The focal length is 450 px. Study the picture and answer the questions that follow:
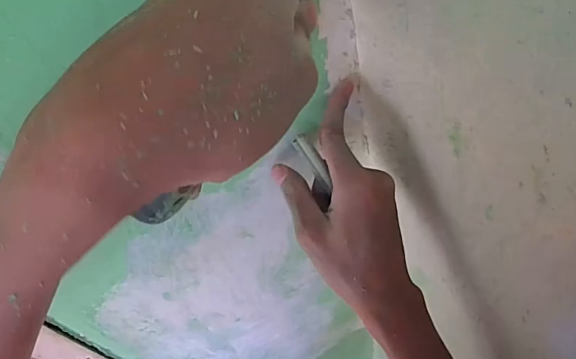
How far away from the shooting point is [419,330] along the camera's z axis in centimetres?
30.7

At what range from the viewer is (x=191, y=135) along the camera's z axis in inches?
4.66

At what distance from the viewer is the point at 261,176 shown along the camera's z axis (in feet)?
1.18

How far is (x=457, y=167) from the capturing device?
0.917 feet

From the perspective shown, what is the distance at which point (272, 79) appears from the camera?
0.448 ft

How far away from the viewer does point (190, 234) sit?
36.1 cm

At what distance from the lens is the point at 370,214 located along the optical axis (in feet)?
0.99

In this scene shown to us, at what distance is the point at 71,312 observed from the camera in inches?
13.65

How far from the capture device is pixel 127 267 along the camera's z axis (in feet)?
1.13

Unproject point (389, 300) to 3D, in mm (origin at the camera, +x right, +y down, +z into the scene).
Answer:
(72, 83, 303)
